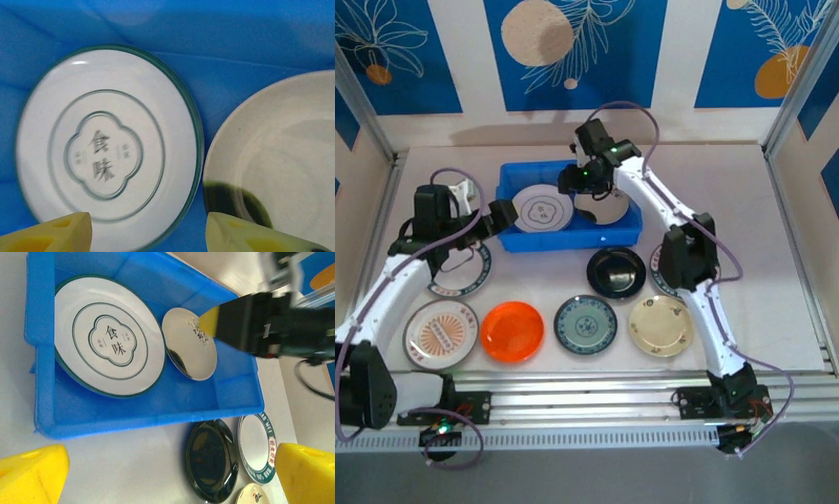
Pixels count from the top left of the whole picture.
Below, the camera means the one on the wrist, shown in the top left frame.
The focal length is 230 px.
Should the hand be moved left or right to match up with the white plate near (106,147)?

left

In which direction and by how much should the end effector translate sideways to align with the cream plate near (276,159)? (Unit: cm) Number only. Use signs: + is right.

+9.2

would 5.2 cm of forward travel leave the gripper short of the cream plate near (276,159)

yes

